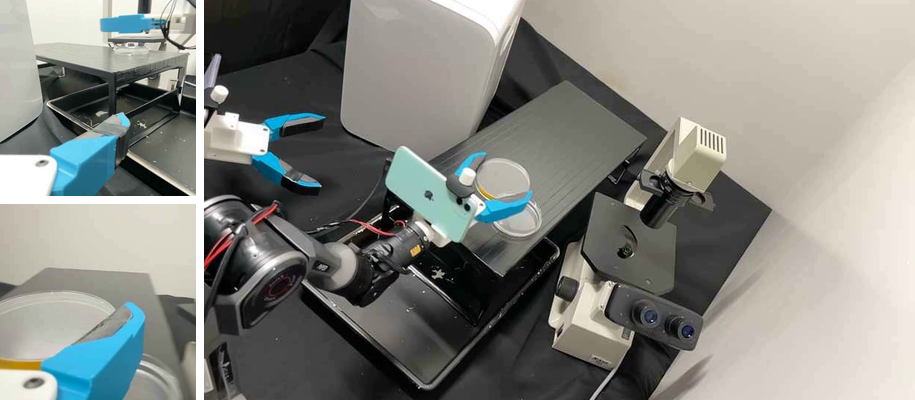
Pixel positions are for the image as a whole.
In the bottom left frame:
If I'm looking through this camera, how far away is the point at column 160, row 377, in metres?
approx. 0.218m

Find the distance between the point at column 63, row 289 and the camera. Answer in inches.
approx. 18.3in

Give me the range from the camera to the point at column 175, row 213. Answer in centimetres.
approx. 88.8cm

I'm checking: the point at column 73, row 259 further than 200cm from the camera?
no

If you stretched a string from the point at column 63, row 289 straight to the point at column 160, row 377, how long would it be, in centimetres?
approx. 28.3cm

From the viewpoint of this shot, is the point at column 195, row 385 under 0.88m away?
yes

